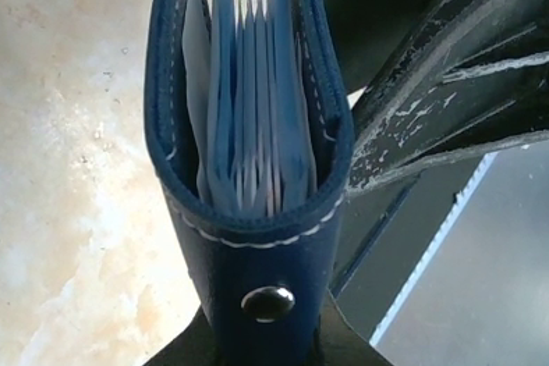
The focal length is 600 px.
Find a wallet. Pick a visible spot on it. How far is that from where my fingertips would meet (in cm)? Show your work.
Where the fingertips would meet: at (273, 290), depth ≈ 14.9 cm
Wallet: at (248, 127), depth ≈ 8.3 cm
Ahead = object depth − fingertip depth = 8.3 − 14.9 = -6.6 cm
Right of the fingertips ≈ -0.3 cm
Down from the fingertips ≈ -3.1 cm
Straight-line distance = √(ahead² + right² + down²) = √((-6.6)² + (-0.3)² + (-3.1)²) = 7.3 cm
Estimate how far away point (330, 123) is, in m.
0.08
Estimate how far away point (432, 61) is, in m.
0.12
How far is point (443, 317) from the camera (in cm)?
49.5
